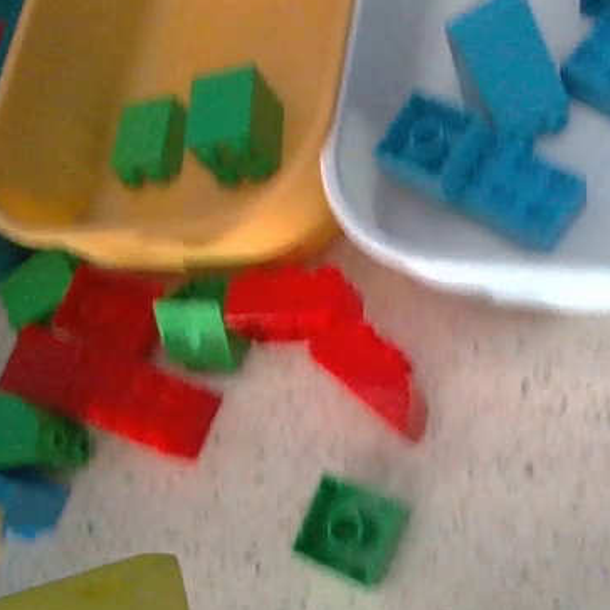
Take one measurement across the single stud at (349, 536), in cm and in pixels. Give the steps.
True span ~ 3.1 cm
Endpoints: (334, 570), (371, 488)
Span in the image = sqrt((371 - 334)**2 + (570 - 488)**2) = 90 px
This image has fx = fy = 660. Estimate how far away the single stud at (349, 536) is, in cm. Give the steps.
Depth = focal length * true span / span in the image = 660 * 3.1 / 90 = 22.7 cm
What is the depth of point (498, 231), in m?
0.271
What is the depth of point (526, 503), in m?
0.242
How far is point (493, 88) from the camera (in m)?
0.259
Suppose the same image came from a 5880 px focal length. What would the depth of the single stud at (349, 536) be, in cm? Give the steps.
Depth = focal length * true span / span in the image = 5880 * 3.1 / 90 = 202.5 cm
